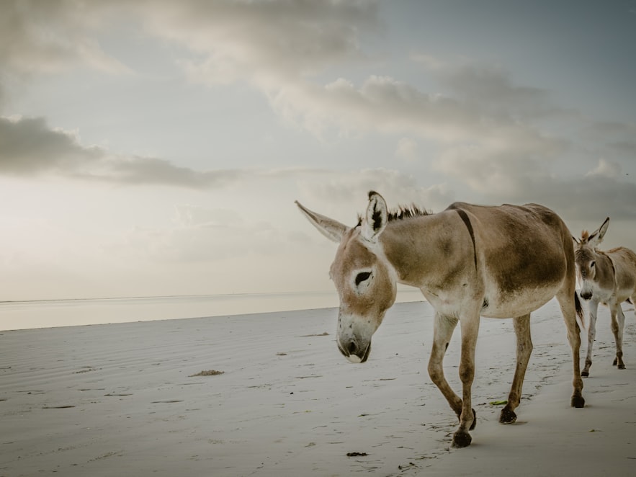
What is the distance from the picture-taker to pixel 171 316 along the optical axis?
24.2 metres

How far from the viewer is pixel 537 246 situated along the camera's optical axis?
5071 mm

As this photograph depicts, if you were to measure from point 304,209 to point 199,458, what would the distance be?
2.29 metres

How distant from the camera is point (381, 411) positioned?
5.20 metres

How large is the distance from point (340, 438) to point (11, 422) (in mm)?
3991

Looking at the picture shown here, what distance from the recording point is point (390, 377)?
7071 mm

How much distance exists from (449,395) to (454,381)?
2415 mm

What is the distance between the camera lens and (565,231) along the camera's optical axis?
238 inches

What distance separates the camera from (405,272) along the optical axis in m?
4.23

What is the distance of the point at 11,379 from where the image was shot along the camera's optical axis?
333 inches

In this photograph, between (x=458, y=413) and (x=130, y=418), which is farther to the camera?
(x=130, y=418)

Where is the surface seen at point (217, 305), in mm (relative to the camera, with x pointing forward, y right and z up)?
(38669, -7896, -5238)

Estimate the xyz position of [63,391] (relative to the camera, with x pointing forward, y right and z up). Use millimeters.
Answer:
(7328, -3746, -2259)

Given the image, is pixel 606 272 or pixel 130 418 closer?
pixel 130 418

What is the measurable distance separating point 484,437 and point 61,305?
2037 inches

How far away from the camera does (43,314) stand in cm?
2952

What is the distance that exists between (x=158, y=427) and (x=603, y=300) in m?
8.04

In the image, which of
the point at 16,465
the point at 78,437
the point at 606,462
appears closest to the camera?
the point at 606,462

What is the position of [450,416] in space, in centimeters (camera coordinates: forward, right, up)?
(488, 133, -179)

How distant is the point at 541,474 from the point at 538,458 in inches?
13.9

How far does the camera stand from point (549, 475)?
318 cm

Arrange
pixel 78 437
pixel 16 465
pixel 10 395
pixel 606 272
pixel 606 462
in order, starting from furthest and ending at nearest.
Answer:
pixel 606 272 → pixel 10 395 → pixel 78 437 → pixel 16 465 → pixel 606 462

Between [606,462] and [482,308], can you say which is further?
[482,308]
